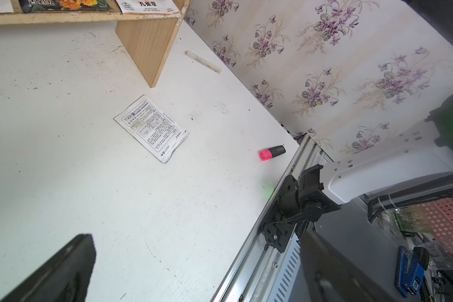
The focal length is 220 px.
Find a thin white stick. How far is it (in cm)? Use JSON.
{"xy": [194, 56], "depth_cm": 71.0}
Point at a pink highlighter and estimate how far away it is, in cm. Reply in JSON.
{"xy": [278, 150], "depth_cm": 64.3}
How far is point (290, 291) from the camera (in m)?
0.45
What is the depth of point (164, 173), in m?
0.46
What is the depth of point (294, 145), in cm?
71.3
